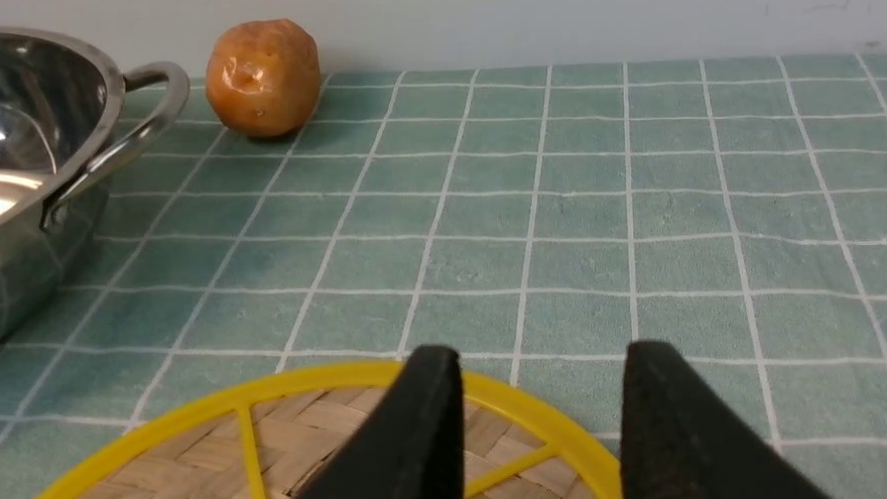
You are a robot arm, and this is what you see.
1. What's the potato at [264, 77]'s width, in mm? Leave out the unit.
61
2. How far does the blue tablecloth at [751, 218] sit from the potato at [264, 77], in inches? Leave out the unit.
10.0
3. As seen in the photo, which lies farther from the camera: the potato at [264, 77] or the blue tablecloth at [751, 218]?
potato
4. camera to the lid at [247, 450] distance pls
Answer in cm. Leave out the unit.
29.4
